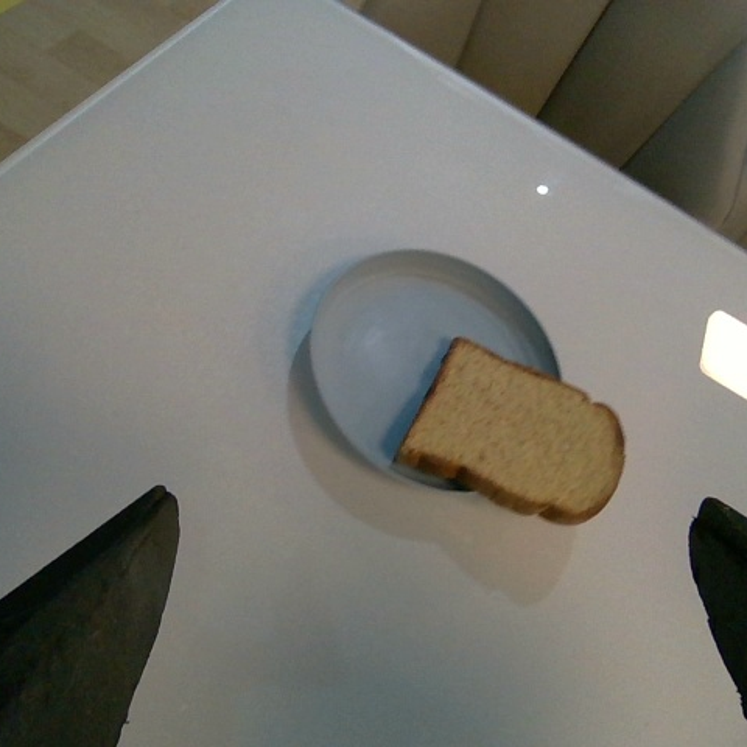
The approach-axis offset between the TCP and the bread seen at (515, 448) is 26.4 cm.
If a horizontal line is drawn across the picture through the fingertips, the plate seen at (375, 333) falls above it.
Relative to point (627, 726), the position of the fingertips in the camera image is higher.
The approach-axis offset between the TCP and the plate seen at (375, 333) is 34.9 cm.
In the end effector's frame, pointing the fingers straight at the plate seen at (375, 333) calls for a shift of 0.7 cm to the left and 13.4 cm down.
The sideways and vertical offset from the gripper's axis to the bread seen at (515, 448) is 8.7 cm to the right and 18.0 cm down.
